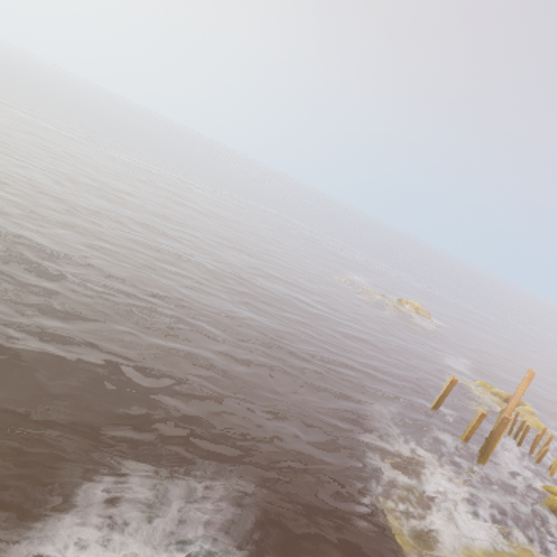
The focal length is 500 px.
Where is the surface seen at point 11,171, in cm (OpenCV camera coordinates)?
(-2161, -849, 4373)

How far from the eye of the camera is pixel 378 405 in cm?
2770

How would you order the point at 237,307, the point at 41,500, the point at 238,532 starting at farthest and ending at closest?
the point at 237,307 > the point at 238,532 > the point at 41,500

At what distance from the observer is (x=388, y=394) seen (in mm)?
30111

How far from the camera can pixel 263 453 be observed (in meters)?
18.2

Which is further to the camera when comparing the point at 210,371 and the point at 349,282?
the point at 349,282

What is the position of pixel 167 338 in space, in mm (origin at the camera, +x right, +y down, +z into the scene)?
(-5280, 3020, 24622)

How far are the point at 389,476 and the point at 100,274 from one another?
1941 cm

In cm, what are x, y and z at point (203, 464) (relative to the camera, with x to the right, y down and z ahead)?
(-240, 614, 1621)

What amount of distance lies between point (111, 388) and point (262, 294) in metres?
22.5

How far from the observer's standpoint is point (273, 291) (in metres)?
42.8

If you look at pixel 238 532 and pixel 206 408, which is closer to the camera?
pixel 238 532

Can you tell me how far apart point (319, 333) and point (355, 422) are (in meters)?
12.8

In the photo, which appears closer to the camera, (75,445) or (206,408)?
(75,445)

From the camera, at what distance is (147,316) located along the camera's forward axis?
2619 cm

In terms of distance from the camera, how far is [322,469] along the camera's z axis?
18.8 meters

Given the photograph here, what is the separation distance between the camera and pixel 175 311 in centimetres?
2850

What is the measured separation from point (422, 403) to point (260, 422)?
587 inches

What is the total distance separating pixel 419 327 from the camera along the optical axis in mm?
54272

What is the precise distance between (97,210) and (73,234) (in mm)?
9579

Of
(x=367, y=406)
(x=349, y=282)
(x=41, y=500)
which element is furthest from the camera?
(x=349, y=282)

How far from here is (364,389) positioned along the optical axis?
95.7 ft

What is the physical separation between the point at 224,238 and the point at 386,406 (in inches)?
1314
